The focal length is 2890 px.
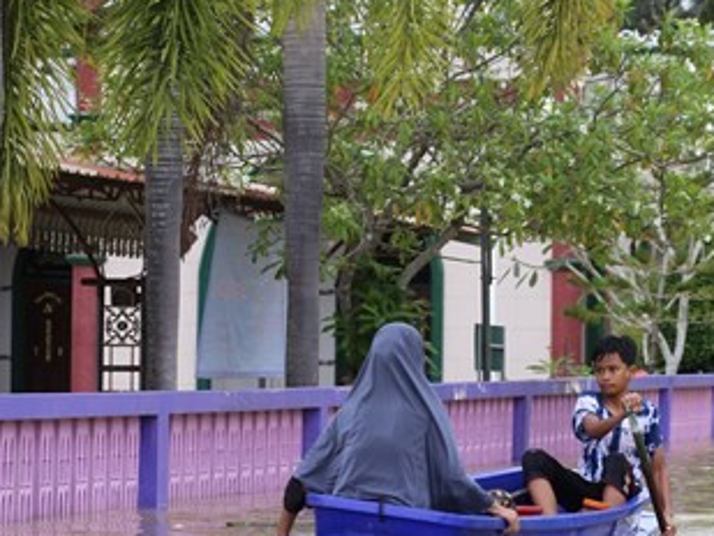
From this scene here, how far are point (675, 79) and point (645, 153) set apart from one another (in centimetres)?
107

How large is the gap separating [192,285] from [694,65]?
30.2ft

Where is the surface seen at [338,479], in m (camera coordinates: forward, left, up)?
(15.58, 0.10, -1.14)

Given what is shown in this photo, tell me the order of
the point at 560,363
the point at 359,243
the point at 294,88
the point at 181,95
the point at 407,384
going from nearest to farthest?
1. the point at 407,384
2. the point at 181,95
3. the point at 294,88
4. the point at 359,243
5. the point at 560,363

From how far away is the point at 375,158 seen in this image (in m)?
31.1

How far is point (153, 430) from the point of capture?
21839 millimetres

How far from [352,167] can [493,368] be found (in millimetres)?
15940

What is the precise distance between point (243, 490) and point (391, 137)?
951cm

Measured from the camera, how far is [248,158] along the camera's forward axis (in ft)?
109

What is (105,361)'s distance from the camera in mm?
38839

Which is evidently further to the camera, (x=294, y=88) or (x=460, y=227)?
(x=460, y=227)

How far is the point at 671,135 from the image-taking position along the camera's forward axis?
3343 centimetres

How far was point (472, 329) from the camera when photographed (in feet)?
152

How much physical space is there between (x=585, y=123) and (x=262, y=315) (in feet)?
17.3

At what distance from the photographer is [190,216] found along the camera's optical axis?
3128 centimetres

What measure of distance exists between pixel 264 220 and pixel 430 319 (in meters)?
10.5

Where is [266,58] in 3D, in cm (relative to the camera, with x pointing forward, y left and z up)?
(3238, 101, 234)

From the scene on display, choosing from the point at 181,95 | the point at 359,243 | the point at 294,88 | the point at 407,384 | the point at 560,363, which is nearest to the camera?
the point at 407,384

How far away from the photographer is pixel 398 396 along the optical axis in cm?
1575

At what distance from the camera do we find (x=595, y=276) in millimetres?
42140

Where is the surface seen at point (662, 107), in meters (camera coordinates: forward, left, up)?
(33.06, -3.50, 1.84)

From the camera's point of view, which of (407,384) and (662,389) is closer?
(407,384)
